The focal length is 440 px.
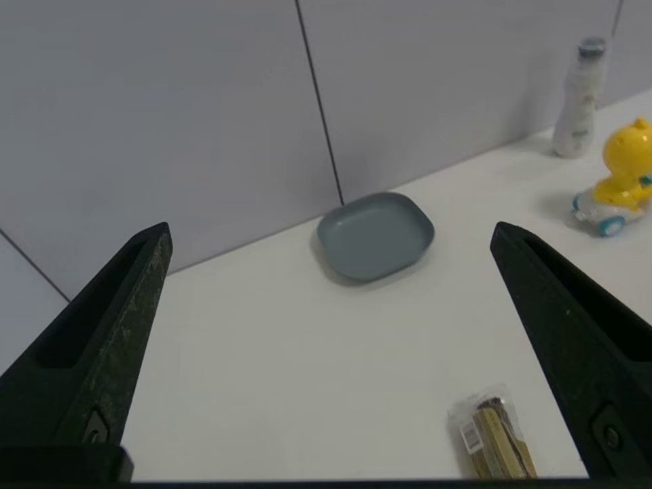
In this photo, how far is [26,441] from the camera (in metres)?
0.058

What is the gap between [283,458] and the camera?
1.319ft

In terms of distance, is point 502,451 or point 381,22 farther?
point 381,22

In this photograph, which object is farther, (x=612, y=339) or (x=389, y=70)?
(x=389, y=70)

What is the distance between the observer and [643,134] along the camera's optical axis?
45.0 centimetres

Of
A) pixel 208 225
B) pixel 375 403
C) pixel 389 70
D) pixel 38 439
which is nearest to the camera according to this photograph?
pixel 38 439

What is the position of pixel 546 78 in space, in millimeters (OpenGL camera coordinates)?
(294, 223, -605)

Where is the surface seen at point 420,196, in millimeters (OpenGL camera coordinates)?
(130, 66, -619)

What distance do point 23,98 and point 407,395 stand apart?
1.543 ft

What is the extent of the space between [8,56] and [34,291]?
267 mm

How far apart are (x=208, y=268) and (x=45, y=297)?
0.206 meters

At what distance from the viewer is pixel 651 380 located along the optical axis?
2.88 inches

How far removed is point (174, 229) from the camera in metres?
0.565

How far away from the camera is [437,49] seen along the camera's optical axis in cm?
52.3

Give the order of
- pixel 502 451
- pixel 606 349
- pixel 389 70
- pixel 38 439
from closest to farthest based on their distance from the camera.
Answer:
pixel 38 439
pixel 606 349
pixel 502 451
pixel 389 70

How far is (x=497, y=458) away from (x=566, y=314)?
299mm

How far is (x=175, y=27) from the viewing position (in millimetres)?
415

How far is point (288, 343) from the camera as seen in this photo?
1.608ft

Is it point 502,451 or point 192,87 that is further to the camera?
point 192,87

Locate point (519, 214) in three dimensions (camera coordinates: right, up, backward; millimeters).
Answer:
(236, 36, -554)

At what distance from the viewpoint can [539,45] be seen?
566 mm

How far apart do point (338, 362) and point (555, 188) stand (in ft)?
1.170

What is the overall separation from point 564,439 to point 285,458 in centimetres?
23.8
